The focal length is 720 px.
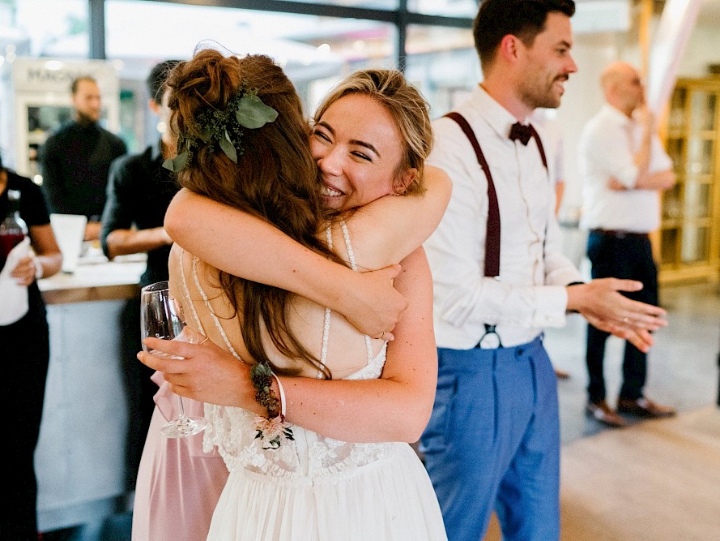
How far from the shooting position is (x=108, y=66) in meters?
5.70

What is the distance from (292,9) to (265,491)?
13.5 ft

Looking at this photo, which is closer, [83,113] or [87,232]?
[87,232]

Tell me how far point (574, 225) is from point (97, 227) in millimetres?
4392

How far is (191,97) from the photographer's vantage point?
1.10 m

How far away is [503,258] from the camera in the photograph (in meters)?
2.07

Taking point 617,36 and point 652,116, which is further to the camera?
point 617,36

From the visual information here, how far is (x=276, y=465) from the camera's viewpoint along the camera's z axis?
1263 millimetres

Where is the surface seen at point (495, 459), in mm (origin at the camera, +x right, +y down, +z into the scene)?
(373, 520, 1986)

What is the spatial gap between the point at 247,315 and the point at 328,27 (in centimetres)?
501

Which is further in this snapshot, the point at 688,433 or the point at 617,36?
the point at 617,36

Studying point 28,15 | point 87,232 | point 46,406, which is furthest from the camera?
point 28,15

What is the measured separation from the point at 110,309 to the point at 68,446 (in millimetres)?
594

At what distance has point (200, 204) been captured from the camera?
1.09 meters

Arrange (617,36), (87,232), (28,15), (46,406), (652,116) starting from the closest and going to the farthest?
(46,406) < (87,232) < (652,116) < (28,15) < (617,36)

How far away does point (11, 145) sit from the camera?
5.93 m

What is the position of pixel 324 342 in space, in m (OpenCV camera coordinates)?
(-0.06, 0.12, 1.18)

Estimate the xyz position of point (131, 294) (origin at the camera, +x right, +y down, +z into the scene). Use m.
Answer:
(-0.95, 0.10, 3.02)

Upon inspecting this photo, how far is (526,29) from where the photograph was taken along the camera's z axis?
2119 mm

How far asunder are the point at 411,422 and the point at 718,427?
3747 millimetres

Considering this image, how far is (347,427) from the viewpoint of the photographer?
1.15m

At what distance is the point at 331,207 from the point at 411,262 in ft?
0.60

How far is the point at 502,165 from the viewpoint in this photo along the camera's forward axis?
207cm
